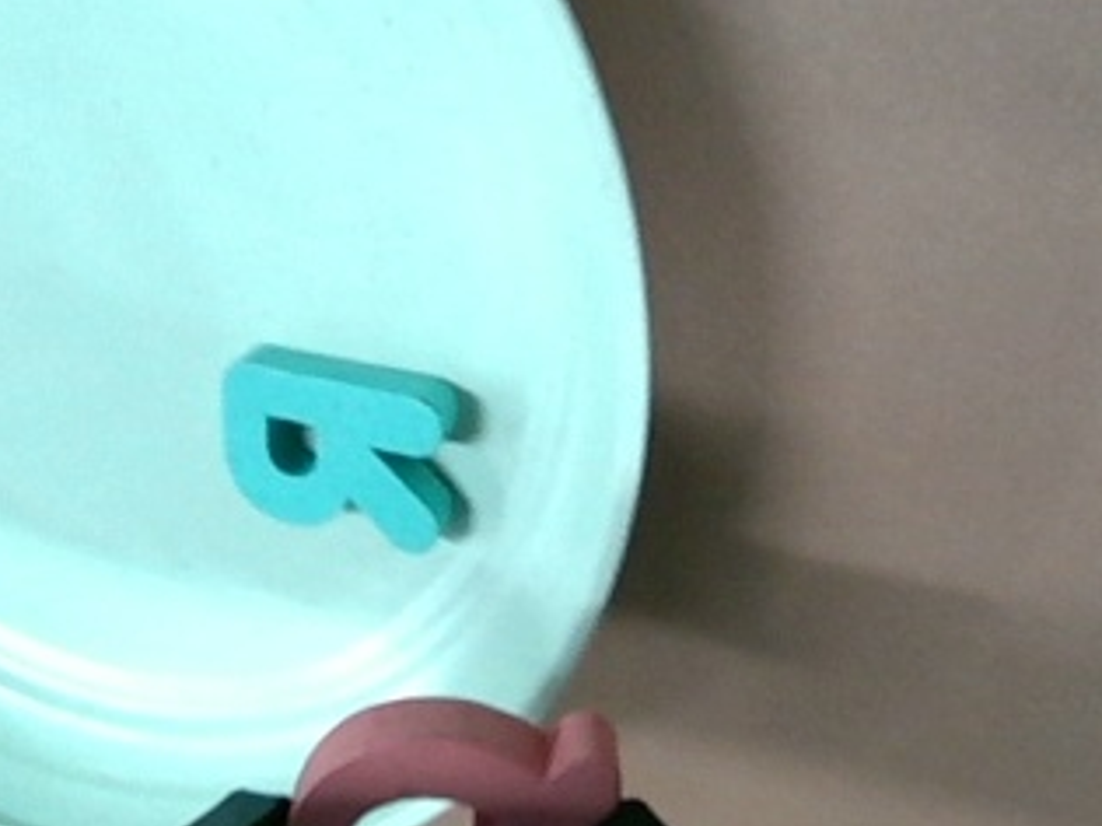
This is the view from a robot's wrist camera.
Measured across, the teal letter comes to 0.03 metres.
The depth at the teal letter is 0.19 metres.
